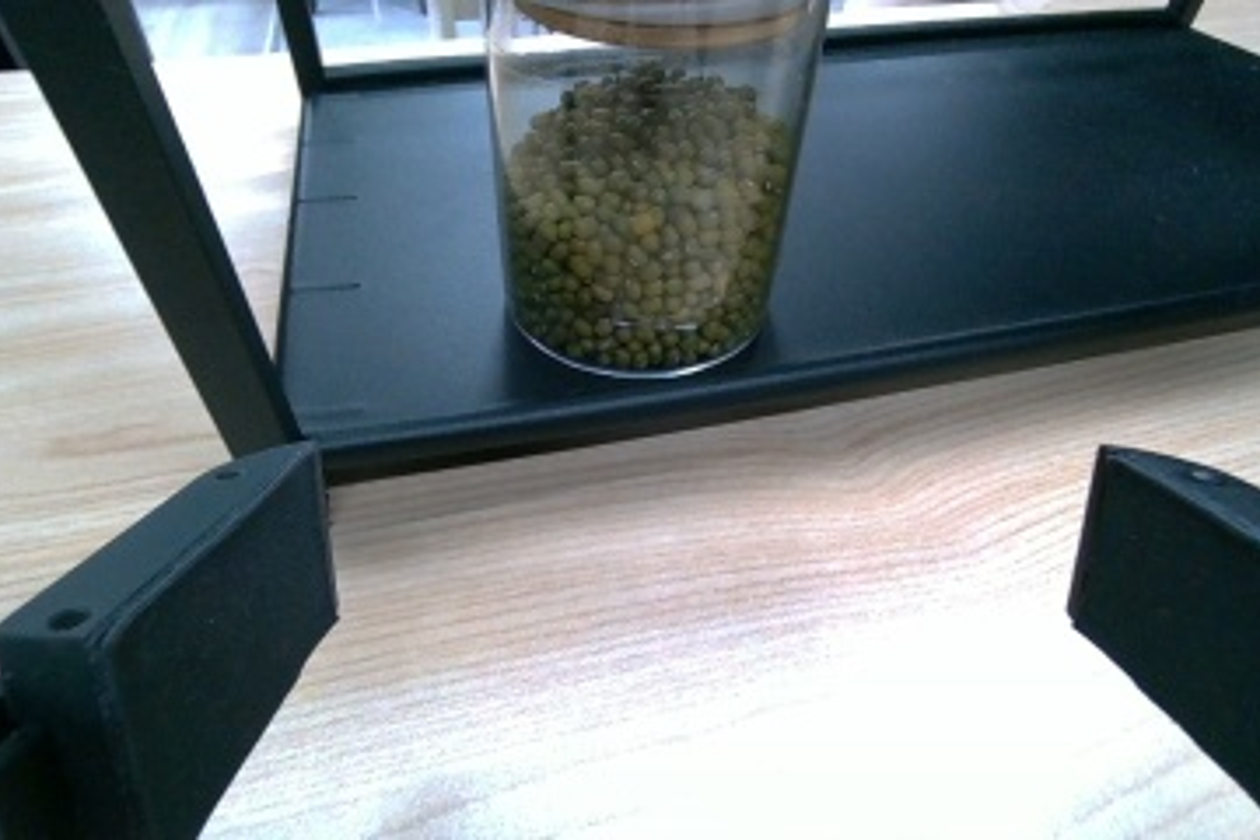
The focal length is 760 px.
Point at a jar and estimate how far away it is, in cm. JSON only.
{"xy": [649, 89], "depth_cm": 12.8}
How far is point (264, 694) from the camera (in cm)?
7.7
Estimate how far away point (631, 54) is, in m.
0.124
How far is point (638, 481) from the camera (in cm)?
15.9
